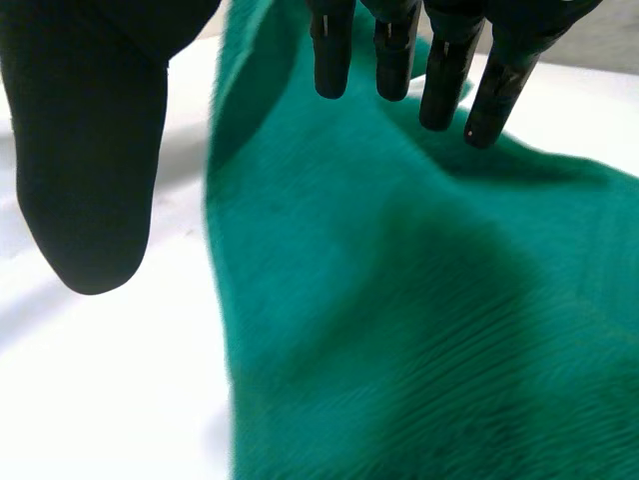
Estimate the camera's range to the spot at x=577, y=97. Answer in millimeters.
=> 539 millimeters
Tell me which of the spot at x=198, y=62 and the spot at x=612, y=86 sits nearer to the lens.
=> the spot at x=612, y=86
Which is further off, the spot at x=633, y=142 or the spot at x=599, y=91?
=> the spot at x=599, y=91
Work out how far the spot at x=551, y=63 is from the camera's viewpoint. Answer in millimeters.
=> 662 millimeters
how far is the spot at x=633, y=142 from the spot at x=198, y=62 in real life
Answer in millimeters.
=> 671 millimeters
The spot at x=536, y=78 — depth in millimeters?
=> 612 millimeters
